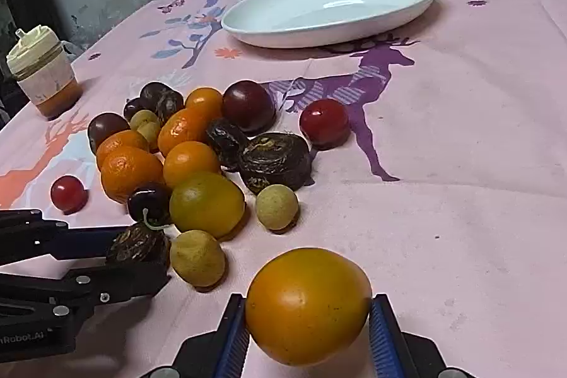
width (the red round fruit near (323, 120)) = 0.031 m.
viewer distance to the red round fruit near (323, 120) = 0.240 m.
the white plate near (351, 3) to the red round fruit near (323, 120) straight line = 0.289 m.
